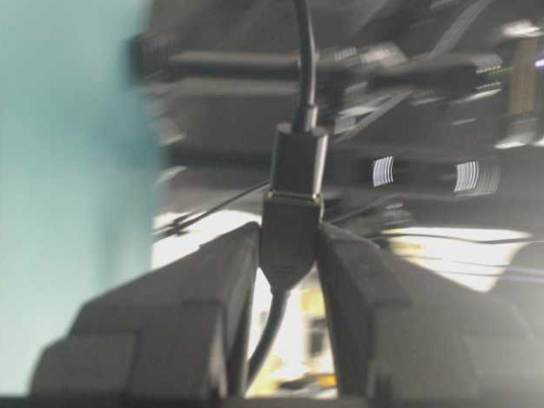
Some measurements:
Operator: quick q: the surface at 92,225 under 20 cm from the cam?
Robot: No
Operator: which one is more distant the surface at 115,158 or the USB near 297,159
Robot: The surface at 115,158
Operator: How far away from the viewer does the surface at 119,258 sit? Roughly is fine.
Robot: 38 cm
